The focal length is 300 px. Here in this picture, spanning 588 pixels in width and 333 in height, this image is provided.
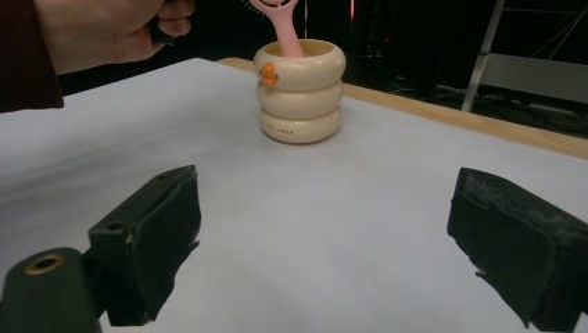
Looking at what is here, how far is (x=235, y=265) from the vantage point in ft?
0.718

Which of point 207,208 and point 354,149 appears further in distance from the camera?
point 354,149

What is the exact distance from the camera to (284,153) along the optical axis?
13.36 inches

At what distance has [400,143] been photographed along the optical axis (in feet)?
1.142

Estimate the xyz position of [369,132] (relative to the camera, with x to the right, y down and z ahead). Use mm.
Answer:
(93, -41, 370)

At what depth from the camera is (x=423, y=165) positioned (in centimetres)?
31.1

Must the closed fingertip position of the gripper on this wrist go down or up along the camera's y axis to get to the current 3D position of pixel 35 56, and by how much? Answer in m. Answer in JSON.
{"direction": "up", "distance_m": 0.082}

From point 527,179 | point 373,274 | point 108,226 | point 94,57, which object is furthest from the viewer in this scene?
point 527,179

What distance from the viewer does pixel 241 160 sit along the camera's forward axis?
33.0 centimetres

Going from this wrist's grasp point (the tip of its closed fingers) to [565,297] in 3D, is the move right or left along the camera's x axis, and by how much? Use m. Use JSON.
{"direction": "right", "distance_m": 0.045}

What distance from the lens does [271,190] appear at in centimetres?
28.6

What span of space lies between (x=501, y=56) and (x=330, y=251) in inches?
62.92

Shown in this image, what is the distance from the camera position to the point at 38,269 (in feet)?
0.197

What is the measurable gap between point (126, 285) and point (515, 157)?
0.372 m

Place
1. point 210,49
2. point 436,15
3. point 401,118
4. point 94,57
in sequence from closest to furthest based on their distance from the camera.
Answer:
point 94,57, point 401,118, point 210,49, point 436,15

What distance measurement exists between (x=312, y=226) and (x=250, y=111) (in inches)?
9.30

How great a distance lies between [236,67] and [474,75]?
132.5cm

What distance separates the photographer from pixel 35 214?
27.1cm

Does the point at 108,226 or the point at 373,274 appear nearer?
the point at 108,226

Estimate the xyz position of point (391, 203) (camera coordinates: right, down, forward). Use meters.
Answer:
(0.087, 0.033, 0.266)

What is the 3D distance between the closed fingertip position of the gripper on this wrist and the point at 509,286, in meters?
0.063

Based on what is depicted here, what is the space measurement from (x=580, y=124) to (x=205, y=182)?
2077mm

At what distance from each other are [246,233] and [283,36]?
0.674ft

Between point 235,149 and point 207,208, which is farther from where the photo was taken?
point 235,149

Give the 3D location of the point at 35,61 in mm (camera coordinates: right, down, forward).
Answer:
(-179, -72, 208)

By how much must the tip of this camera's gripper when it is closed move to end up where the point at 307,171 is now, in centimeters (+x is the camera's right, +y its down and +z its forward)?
(0.5, -0.1, 19.8)

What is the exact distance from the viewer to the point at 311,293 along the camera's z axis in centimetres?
19.9
